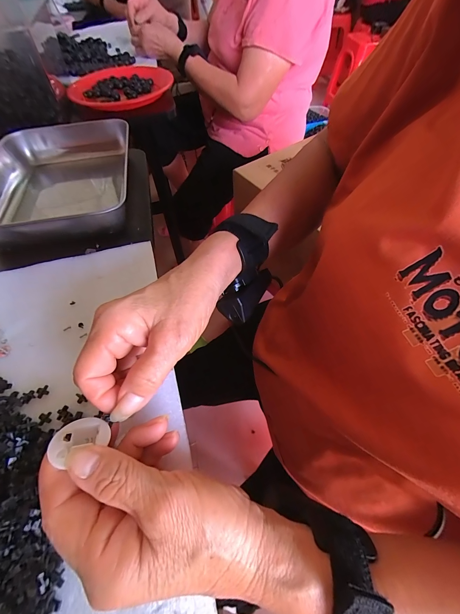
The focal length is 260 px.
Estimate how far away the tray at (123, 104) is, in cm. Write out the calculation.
Opposite edges: (66, 94), (172, 85)
Actual size ~ 24.2 cm
Size in the image = sqrt((172 - 66)**2 + (94 - 85)**2) = 106 px
Depth = focal length * actual size / size in the image = 260 * 24.2 / 106 = 59.4 cm
